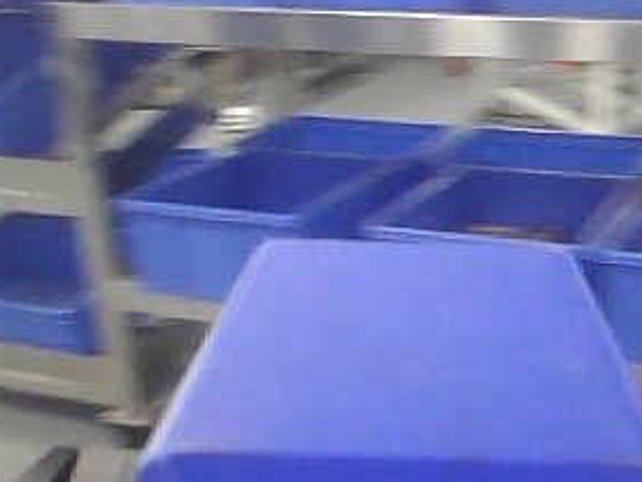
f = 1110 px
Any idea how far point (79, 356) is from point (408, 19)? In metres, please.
1.15 meters

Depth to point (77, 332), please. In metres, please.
2.38 meters

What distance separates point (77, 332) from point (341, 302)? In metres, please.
2.33 meters

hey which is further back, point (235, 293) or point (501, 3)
point (501, 3)

